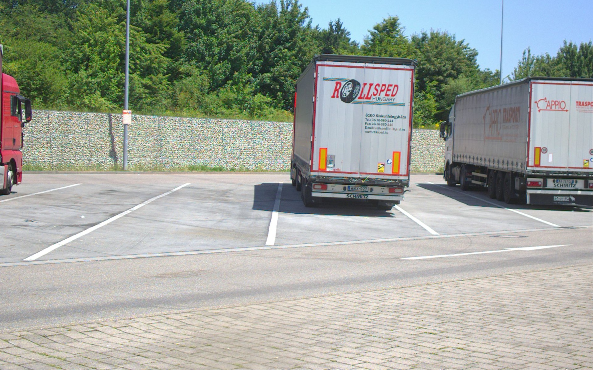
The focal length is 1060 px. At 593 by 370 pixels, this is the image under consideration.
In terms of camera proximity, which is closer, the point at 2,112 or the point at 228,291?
the point at 228,291

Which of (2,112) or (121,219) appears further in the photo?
(2,112)

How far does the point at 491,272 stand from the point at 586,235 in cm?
924

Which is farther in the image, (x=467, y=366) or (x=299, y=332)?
(x=299, y=332)

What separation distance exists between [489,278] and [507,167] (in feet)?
79.8

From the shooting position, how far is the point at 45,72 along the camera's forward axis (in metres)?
48.4

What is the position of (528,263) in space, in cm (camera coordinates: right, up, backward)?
(347, -122, -1572)

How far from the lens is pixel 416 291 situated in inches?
436

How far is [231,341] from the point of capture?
26.3ft

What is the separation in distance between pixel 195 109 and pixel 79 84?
621cm

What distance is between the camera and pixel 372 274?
551 inches

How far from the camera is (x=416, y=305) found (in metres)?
10.3

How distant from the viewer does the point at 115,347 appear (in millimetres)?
7794

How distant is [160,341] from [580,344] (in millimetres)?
3323

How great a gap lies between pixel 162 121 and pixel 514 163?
2042 cm

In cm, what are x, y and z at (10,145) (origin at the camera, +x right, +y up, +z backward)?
(-769, 96, -2861)

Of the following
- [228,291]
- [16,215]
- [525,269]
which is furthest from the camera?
[16,215]

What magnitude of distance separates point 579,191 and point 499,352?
2516cm

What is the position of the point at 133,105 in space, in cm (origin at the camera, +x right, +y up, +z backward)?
(-784, 367, -5149)

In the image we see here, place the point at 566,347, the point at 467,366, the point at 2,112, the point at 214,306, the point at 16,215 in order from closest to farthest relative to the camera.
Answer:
the point at 467,366, the point at 566,347, the point at 214,306, the point at 16,215, the point at 2,112

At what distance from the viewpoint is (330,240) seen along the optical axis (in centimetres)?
2014

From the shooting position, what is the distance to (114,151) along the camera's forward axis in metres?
48.1

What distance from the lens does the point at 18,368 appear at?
699 centimetres
